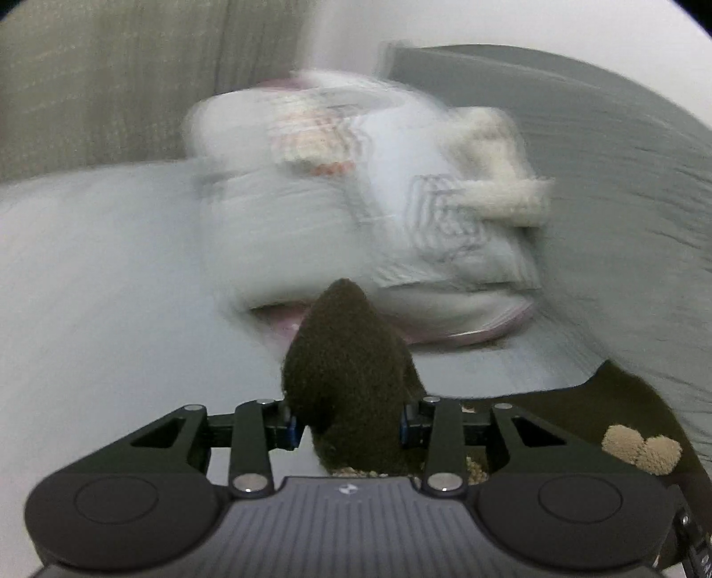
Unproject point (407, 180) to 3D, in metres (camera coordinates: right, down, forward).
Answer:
(0.095, -0.211, 0.518)

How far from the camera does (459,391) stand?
1.782ft

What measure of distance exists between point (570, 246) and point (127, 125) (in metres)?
2.20

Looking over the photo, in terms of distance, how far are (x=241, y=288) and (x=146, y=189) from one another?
725mm

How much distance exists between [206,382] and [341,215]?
313 mm

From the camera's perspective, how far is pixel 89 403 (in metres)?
0.34

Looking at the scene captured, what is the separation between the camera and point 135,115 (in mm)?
1419

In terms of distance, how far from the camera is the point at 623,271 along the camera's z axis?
1.516ft

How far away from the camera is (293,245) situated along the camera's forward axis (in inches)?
18.17

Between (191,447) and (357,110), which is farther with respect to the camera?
(357,110)

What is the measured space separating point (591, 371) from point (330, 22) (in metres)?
2.25

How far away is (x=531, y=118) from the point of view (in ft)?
2.01

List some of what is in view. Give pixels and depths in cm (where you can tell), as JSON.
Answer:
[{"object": "dark brown fleecy garment", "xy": [351, 378]}, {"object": "pale blue bed sheet", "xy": [111, 288], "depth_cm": 51.6}]

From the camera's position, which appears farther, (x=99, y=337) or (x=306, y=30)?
(x=306, y=30)

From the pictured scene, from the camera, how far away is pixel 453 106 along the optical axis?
0.81 meters

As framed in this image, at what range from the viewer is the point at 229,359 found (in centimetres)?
48.0

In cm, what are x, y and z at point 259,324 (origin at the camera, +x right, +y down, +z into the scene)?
(-13.5, 2.6, 48.3)
